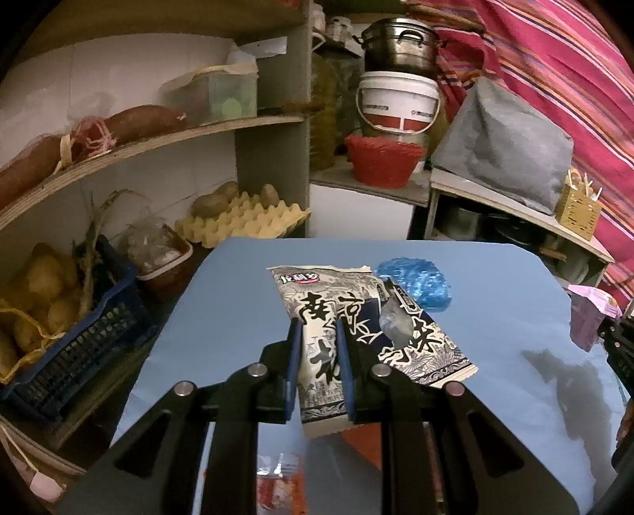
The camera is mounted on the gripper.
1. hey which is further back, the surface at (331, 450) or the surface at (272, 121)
The more distant is the surface at (272, 121).
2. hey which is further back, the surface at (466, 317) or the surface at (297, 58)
The more distant is the surface at (297, 58).
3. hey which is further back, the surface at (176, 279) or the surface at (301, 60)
The more distant is the surface at (301, 60).
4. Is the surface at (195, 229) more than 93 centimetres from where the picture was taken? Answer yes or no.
no
